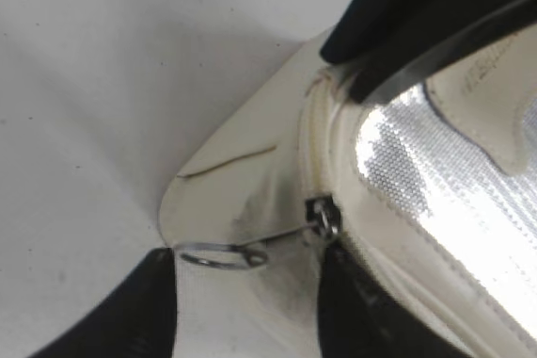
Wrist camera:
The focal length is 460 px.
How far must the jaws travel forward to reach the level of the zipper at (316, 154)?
12 millimetres
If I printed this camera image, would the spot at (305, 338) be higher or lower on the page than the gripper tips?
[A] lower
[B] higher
[A]
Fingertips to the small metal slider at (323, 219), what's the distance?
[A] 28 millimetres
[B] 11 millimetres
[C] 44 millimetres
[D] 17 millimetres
[A]
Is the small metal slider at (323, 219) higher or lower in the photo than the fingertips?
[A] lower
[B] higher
[B]
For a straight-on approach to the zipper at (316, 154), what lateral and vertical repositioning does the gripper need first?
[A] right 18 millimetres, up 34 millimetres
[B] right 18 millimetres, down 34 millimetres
[A]
